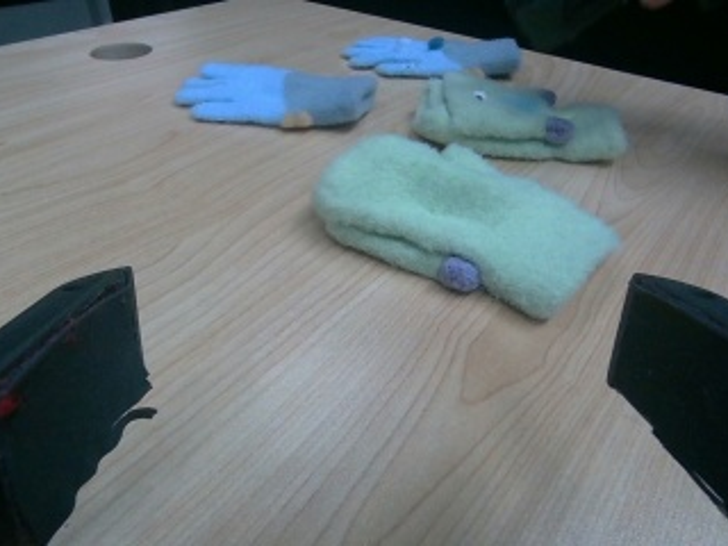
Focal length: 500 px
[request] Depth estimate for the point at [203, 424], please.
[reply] 14.0 cm.
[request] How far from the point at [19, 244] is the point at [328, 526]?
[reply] 17.2 cm.
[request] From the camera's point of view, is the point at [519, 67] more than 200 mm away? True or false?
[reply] True.
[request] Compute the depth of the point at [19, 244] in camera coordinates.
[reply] 19.6 cm.
